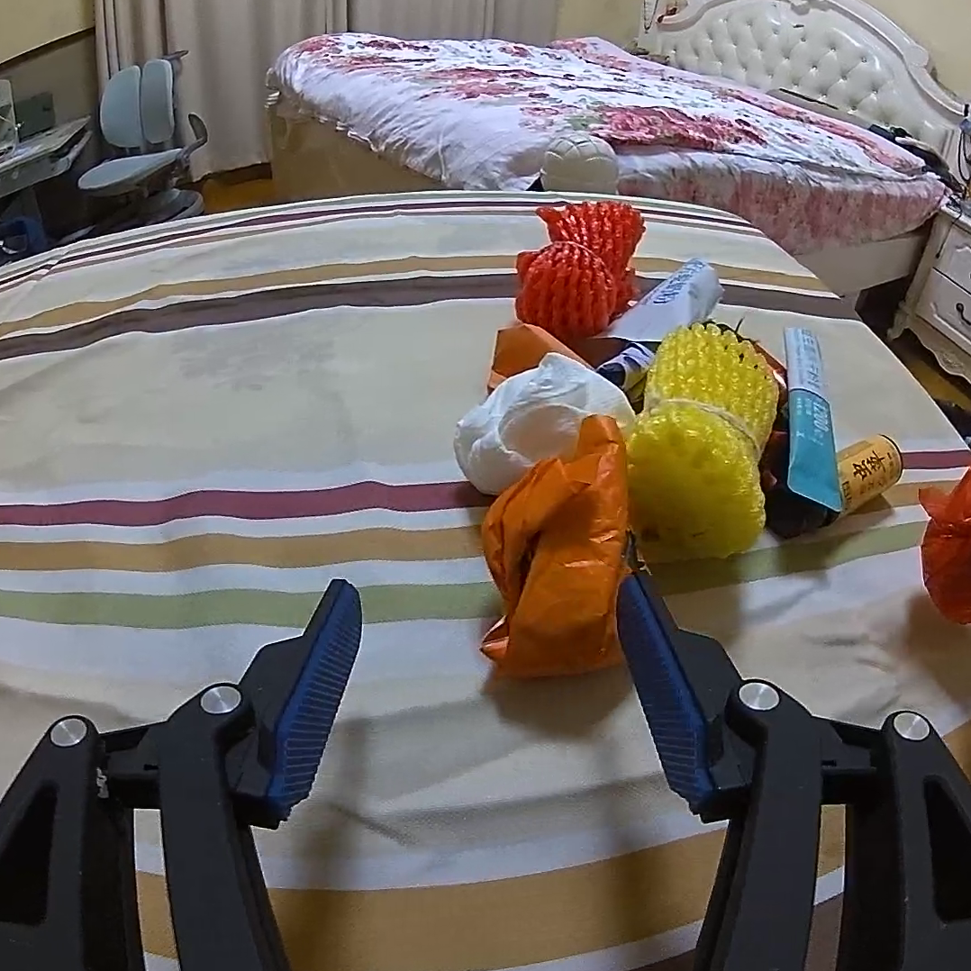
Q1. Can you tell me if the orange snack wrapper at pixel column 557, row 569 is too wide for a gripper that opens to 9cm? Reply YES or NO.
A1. NO.

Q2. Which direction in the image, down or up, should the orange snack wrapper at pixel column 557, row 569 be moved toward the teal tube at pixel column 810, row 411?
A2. up

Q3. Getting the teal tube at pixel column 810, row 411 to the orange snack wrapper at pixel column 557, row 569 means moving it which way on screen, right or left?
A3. left

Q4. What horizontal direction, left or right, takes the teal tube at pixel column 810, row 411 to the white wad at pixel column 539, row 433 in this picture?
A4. left

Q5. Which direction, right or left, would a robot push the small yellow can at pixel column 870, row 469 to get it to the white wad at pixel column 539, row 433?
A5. left

